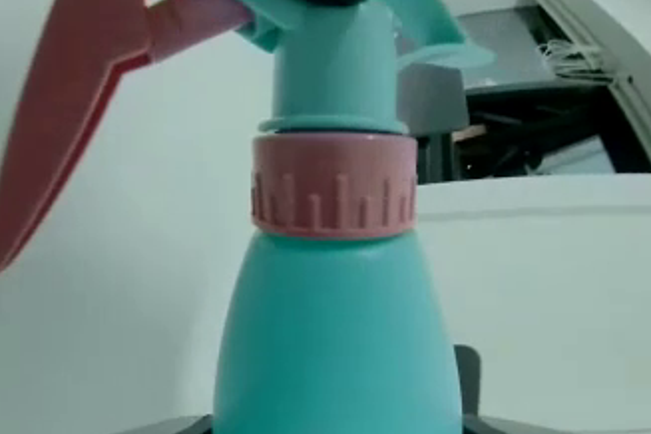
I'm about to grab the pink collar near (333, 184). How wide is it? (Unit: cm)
2.2 centimeters
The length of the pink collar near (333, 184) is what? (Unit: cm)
3.8 centimeters
